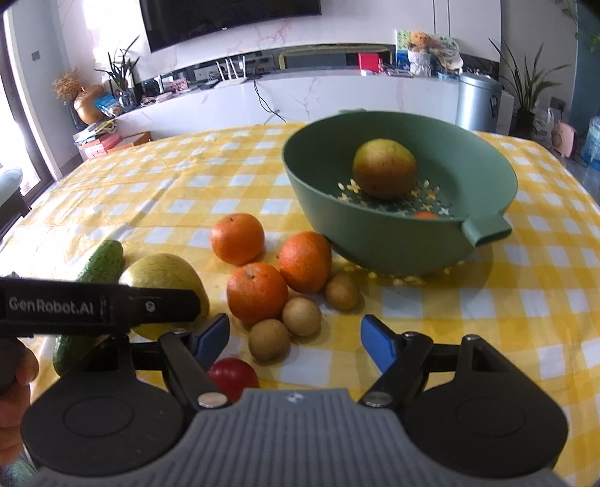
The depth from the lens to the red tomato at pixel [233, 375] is 15.2 centimetres.
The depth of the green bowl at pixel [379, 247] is 17.2 centimetres.
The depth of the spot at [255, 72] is 158.2 centimetres.
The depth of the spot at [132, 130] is 177.3 centimetres.
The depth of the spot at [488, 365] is 7.0 centimetres.
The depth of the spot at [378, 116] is 27.3 centimetres.
